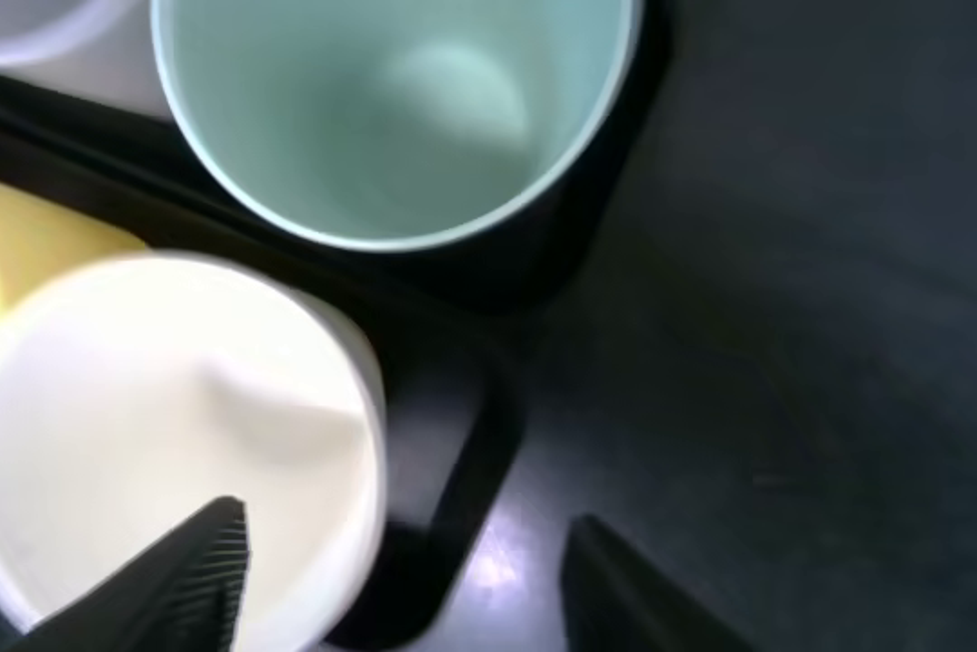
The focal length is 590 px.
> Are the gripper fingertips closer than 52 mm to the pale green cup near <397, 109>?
No
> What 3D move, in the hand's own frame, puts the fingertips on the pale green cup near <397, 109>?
Left: 4 mm, then up: 50 mm, then forward: 101 mm
